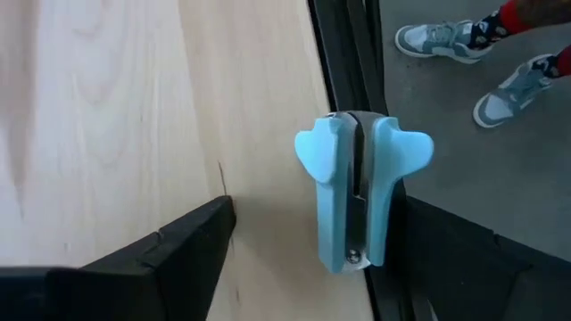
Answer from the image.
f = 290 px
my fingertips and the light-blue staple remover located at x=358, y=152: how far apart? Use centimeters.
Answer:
3.3
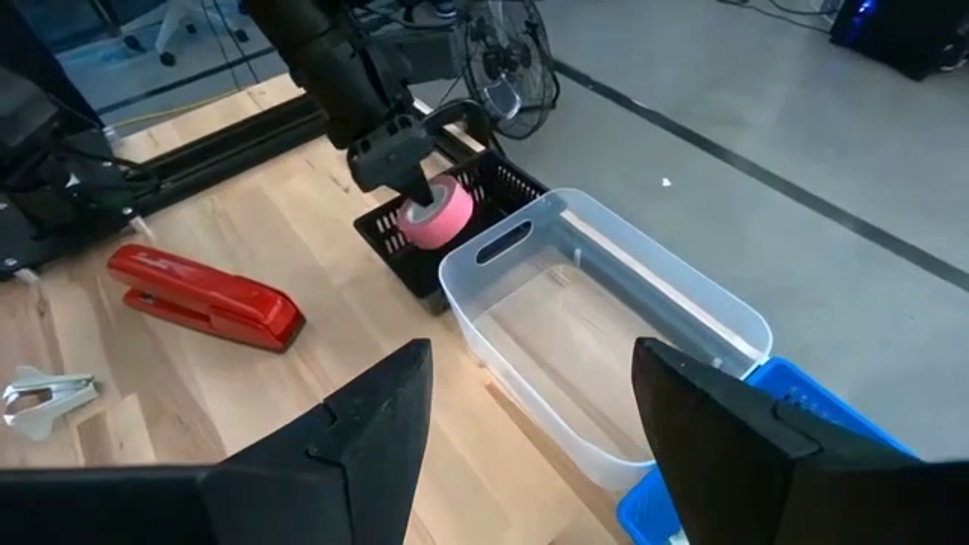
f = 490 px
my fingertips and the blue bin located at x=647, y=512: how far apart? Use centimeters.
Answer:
21.8
